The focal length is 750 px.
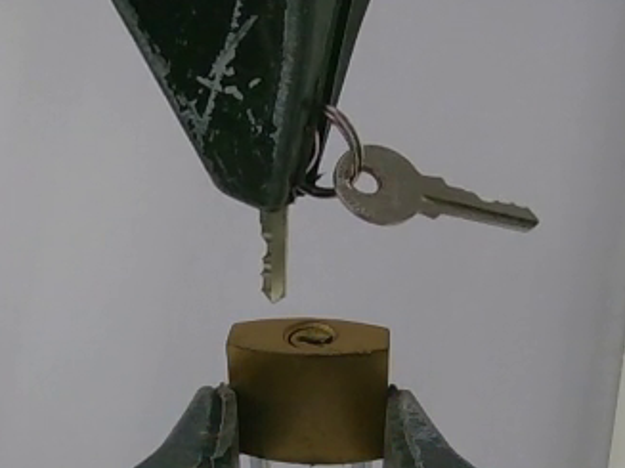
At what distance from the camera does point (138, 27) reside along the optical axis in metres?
0.117

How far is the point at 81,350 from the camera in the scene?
61.4cm

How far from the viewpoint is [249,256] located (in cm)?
64.7

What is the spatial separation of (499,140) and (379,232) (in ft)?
0.471

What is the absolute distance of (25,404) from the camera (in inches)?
23.65

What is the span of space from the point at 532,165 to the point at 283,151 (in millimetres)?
618

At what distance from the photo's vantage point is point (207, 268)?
2.104 ft

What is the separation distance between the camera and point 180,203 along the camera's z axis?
64.8 centimetres

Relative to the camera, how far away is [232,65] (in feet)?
0.374

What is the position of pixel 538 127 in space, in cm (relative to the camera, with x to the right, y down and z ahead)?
(20.9, -9.8, 70.5)

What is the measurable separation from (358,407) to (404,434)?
0.019 meters

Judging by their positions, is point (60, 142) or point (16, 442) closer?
point (16, 442)

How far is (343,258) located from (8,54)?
0.333 m

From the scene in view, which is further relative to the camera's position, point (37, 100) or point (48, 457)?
point (37, 100)

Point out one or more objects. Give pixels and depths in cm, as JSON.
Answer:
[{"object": "silver key", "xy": [274, 256], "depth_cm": 12.8}, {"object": "small brass padlock", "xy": [306, 392], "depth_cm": 13.0}]

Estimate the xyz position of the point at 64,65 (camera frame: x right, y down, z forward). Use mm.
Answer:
(-212, -142, 659)

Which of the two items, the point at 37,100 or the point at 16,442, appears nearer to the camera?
the point at 16,442

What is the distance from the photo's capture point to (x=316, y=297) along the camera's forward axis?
65.1 centimetres
